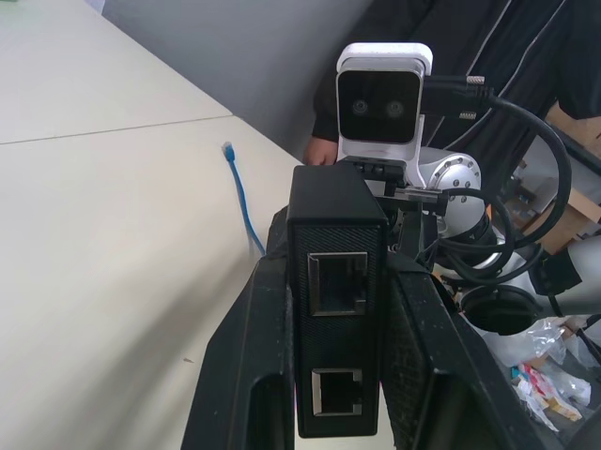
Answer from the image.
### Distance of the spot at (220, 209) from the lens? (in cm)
44.7 centimeters

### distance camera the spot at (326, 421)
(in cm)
8.4 centimeters

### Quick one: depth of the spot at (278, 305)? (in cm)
7.1 centimeters

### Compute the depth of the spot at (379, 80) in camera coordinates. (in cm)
17.9 centimeters

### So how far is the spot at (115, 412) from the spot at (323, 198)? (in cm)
21.2 centimeters

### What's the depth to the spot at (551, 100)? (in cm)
84.3 centimeters

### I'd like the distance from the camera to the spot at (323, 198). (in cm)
8.7 centimeters

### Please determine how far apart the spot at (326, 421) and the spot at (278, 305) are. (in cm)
3.4 centimeters

